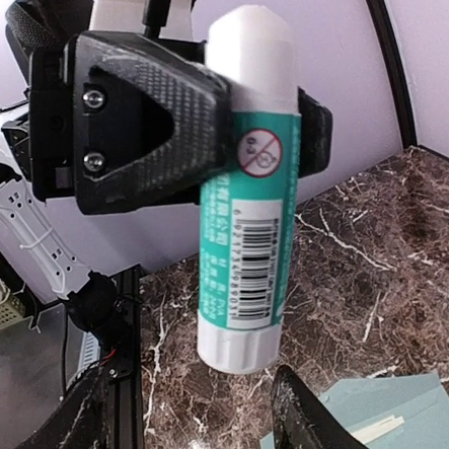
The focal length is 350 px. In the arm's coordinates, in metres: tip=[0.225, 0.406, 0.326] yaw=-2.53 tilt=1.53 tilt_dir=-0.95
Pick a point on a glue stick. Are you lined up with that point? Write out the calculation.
Glue stick: at (246, 201)
Going straight down, the gripper lands: below the picture
Offset right in the picture ~ 0.033 m
Offset up in the picture ~ 0.006 m
Picture right, in the arm's axes = (cos(yaw), sin(yaw)) = (cos(-2.53), sin(-2.53)) = (-0.819, -0.574)
Picture up, in the arm's axes = (-sin(yaw), cos(yaw)) = (0.574, -0.819)
Move = offset right * picture right + offset up * picture up = 0.033 * (-0.819, -0.574) + 0.006 * (0.574, -0.819) = (-0.024, -0.024) m
Target = tip + move = (0.225, 0.406) + (-0.024, -0.024) = (0.201, 0.382) m
Distance to move = sqrt((-0.024)**2 + (-0.024)**2) = 0.034 m
Lined up (within 0.02 m)? 0.034 >= 0.02, so no
